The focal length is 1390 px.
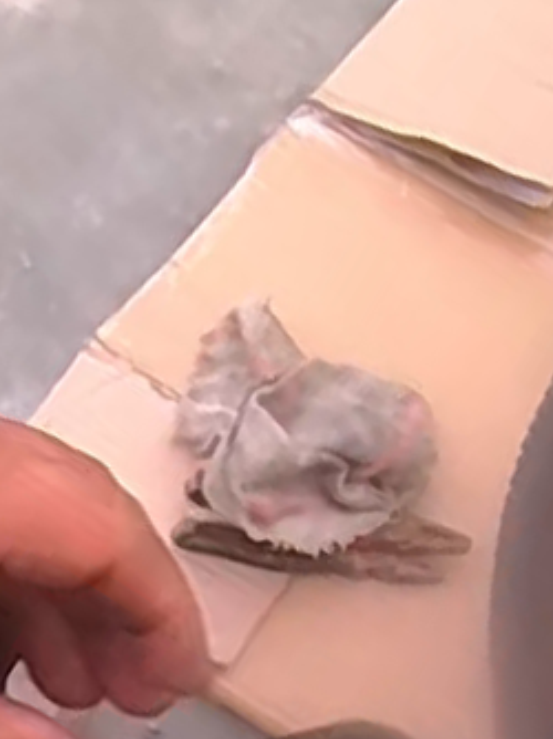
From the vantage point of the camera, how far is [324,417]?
80.4 cm

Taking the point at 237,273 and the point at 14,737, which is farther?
the point at 237,273

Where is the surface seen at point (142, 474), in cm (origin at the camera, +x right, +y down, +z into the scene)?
(-8.2, 6.5, 86.0)

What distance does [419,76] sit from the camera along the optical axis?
1.02m

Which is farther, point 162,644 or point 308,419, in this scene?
point 308,419

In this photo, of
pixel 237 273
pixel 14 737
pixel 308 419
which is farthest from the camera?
pixel 237 273

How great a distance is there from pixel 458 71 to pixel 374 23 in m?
0.10

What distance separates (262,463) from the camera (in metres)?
0.77

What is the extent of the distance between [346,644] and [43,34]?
539mm

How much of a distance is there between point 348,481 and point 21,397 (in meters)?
0.26

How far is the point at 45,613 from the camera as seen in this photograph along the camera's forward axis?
0.30 metres

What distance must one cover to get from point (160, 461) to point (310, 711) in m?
0.18

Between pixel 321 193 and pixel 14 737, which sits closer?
pixel 14 737

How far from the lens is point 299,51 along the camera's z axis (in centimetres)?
107.5

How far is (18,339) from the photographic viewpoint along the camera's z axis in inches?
38.27

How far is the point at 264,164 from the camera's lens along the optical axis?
3.234ft

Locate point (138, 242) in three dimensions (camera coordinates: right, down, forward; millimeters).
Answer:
(-97, -89, 1011)

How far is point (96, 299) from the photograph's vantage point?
98.9cm

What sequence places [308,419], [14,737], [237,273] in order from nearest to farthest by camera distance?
[14,737] → [308,419] → [237,273]

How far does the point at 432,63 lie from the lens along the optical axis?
1.02 m

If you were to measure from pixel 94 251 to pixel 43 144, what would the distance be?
0.321 ft

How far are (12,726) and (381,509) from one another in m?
0.58

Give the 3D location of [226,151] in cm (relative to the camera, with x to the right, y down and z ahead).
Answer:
(-3.5, -15.7, 103.4)
